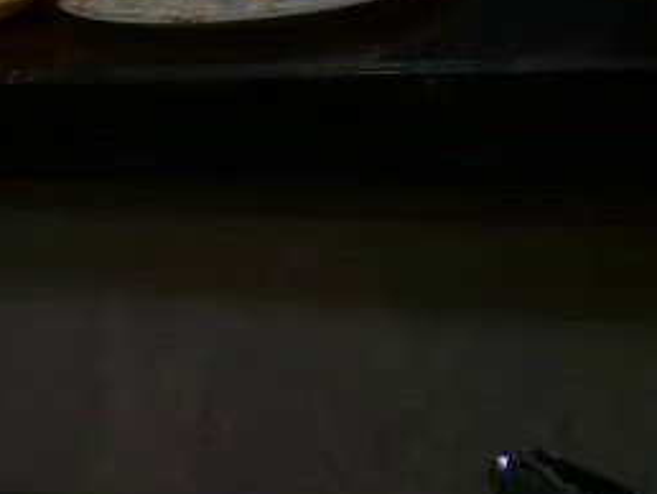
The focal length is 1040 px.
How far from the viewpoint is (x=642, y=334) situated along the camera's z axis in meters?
0.409

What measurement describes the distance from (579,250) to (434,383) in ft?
0.270

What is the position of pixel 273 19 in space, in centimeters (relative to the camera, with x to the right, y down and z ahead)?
(-2.3, -9.1, 42.8)

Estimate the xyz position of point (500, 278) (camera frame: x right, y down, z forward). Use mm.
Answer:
(65, 13, 412)

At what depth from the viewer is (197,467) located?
488mm

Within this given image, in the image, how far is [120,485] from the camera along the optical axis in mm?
504

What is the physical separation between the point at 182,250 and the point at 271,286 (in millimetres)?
41

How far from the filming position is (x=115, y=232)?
0.444 meters

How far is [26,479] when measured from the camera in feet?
1.703

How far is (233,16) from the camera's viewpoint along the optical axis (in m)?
0.431

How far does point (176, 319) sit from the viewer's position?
45.5cm

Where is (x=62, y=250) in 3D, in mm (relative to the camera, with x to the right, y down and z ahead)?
(-119, 1, 454)

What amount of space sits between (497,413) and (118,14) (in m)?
0.236

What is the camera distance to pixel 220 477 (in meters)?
0.487

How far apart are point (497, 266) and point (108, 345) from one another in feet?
0.589

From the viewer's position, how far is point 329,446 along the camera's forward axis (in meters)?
0.465

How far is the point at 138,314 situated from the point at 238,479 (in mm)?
95
